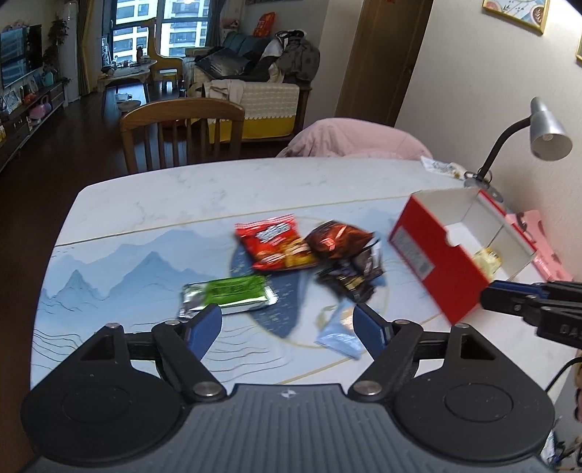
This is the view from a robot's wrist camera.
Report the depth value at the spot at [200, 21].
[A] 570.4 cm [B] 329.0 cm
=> [B]
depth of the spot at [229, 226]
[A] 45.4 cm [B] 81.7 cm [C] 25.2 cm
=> [A]
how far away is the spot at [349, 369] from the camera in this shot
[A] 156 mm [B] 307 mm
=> [B]
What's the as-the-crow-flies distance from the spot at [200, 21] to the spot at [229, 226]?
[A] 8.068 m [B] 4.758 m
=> [B]
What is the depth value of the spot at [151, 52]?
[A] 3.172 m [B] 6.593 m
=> [A]
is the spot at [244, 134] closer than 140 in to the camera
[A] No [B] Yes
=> [B]
